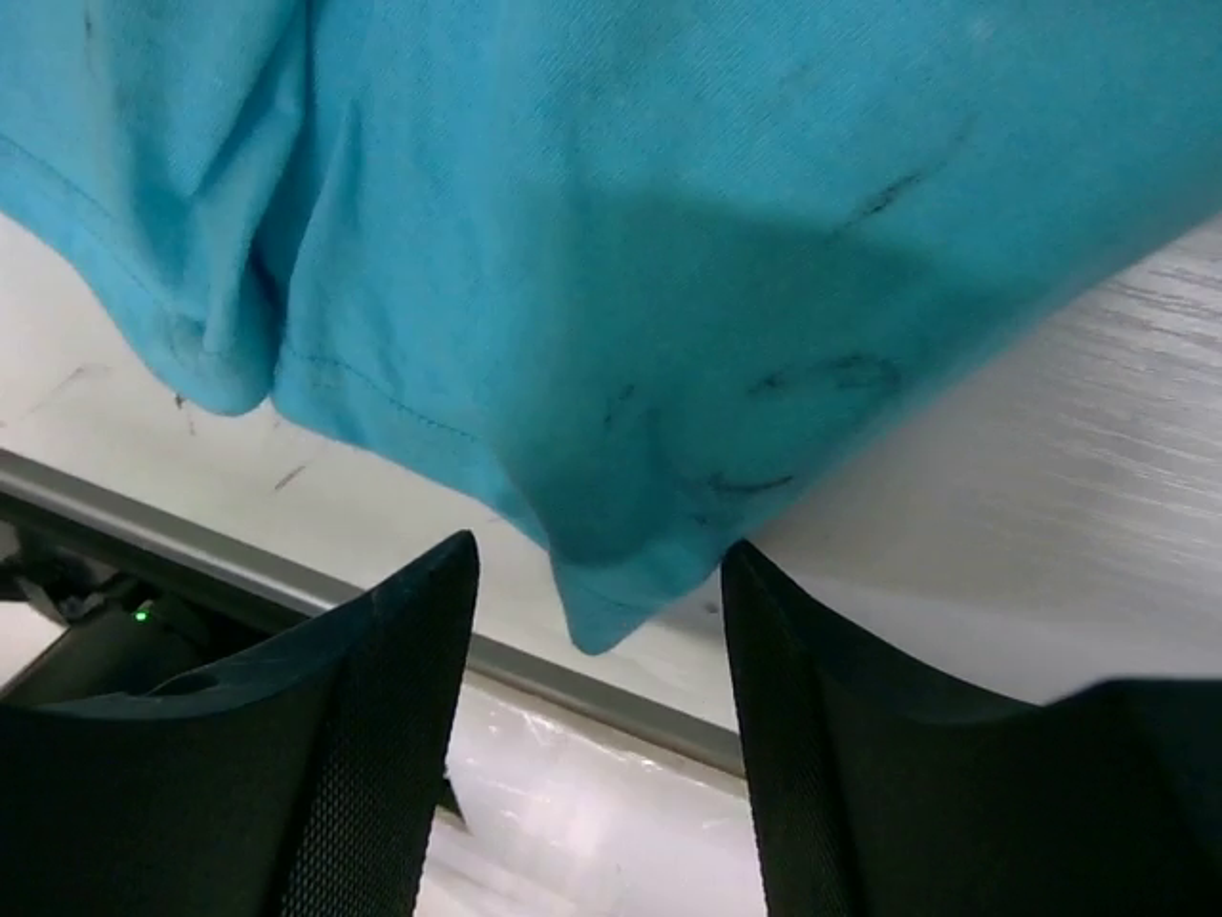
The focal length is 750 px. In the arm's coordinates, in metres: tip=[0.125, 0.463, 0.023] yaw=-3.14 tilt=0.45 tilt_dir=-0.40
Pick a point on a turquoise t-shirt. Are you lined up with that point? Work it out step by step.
Turquoise t-shirt: pixel (764, 230)
Where the gripper would land: (598, 549)
Error right in the picture ≈ 0.025 m
Error up in the picture ≈ 0.069 m
Picture right, in the arm's axes = (cos(yaw), sin(yaw)) = (cos(-3.14), sin(-3.14)) = (-1.000, -0.002)
Picture up, in the arm's axes = (-sin(yaw), cos(yaw)) = (0.002, -1.000)
Move = error right × picture right + error up × picture up = 0.025 × (-1.000, -0.002) + 0.069 × (0.002, -1.000) = (-0.025, -0.069) m
Target = tip + move = (0.125, 0.463) + (-0.025, -0.069) = (0.100, 0.394) m
Distance to move = √((-0.025)² + (-0.069)²) = 0.073 m
Lined up (within 0.02 m)? 0.073 ≥ 0.02, so no
